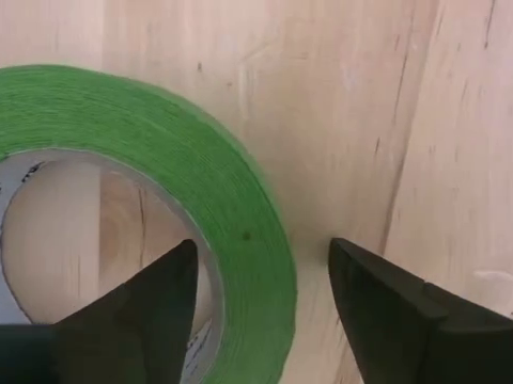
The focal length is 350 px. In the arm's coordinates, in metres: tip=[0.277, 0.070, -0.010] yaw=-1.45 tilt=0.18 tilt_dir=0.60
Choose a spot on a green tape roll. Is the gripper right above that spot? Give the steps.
Green tape roll: pixel (17, 110)
Spot straight below the gripper: (267, 253)
Offset right in the image ~ -0.059 m
Offset up in the image ~ 0.043 m
Image right, in the arm's axes = (cos(yaw), sin(yaw)) = (cos(-1.45), sin(-1.45)) = (0.121, -0.993)
Image up, in the arm's axes = (-sin(yaw), cos(yaw)) = (0.993, 0.121)
Move = offset right * image right + offset up * image up = -0.059 * (0.121, -0.993) + 0.043 * (0.993, 0.121) = (0.036, 0.064) m
Target = tip + move = (0.277, 0.070) + (0.036, 0.064) = (0.313, 0.134) m
Distance to move = sqrt(0.036**2 + 0.064**2) = 0.073 m
Lined up (within 0.02 m)? 0.073 >= 0.02, so no
